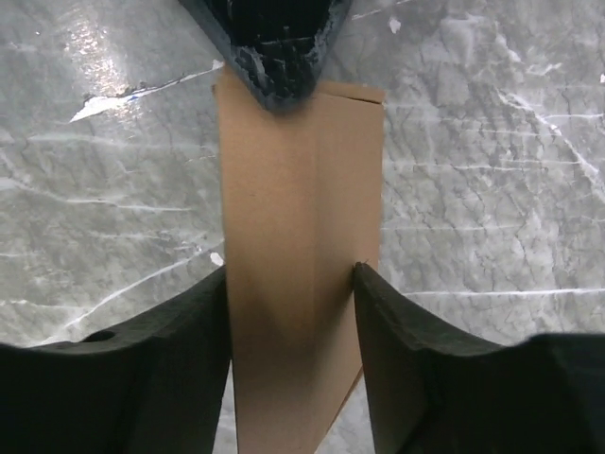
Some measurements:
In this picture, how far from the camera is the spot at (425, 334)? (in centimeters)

Maybe 7.9 centimeters.

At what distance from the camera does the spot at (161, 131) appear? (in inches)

6.7 inches.

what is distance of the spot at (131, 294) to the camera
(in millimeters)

It's about 187 millimeters away.

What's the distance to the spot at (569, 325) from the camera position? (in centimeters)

Depth: 24.0 centimeters.

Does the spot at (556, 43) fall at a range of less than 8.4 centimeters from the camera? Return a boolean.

False

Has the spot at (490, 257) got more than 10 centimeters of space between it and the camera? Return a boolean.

True

